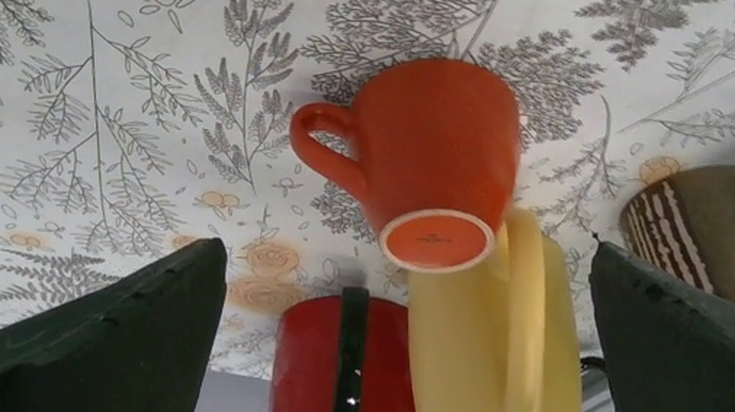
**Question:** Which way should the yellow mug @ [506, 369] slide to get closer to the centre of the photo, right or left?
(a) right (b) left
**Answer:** b

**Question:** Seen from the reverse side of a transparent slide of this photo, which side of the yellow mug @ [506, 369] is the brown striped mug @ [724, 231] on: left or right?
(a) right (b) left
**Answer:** b

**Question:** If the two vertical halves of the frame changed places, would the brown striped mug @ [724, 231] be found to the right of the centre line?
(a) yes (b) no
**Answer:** b

